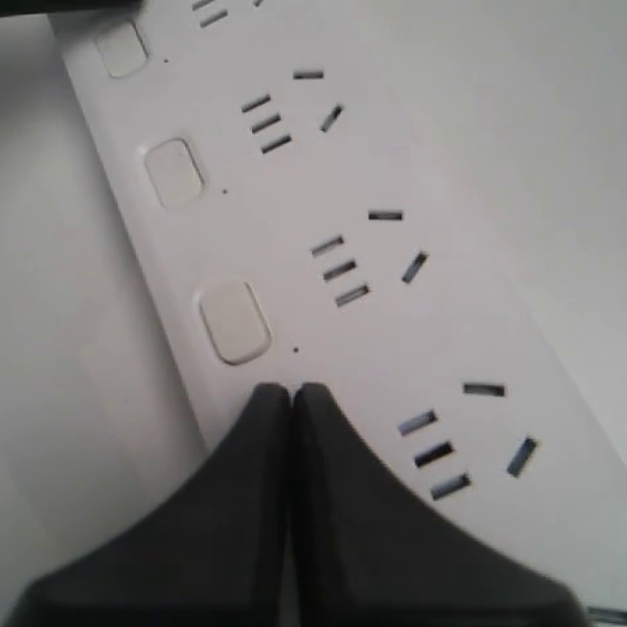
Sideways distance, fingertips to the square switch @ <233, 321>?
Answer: 12mm to the left
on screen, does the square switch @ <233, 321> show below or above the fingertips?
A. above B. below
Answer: A.
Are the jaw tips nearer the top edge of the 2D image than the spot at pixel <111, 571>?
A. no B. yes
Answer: B.
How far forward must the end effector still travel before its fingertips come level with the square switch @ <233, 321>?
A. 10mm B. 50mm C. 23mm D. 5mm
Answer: C.
